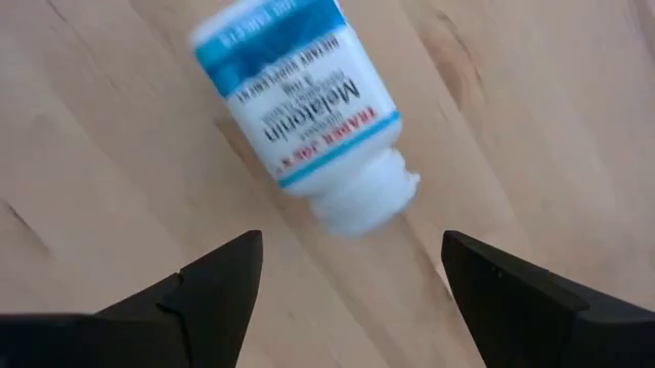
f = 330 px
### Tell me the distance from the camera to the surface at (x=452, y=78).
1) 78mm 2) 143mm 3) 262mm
2)

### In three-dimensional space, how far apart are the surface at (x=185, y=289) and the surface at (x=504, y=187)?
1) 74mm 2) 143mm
2)

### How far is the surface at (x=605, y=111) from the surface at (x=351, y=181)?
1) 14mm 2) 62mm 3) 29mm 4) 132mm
4)

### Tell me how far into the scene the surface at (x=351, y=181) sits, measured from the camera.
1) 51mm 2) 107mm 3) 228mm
2)

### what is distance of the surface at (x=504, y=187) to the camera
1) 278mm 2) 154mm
2)

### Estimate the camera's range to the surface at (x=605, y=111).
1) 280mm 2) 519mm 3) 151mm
3)

